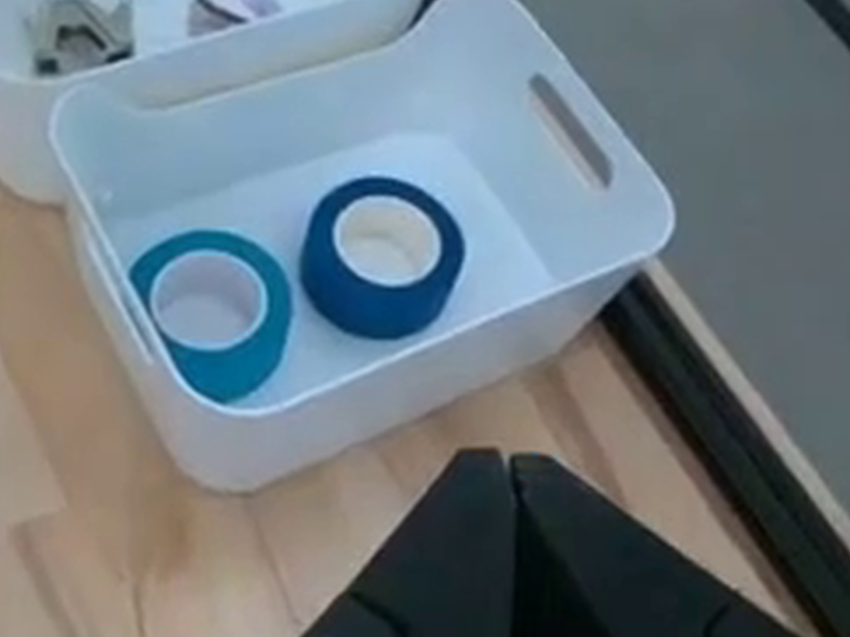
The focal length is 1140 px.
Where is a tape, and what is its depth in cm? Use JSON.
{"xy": [379, 267], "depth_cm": 44.5}
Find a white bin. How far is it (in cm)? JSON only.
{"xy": [456, 110], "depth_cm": 49.1}
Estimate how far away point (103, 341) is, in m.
0.43
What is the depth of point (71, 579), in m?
0.38
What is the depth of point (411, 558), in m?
0.08
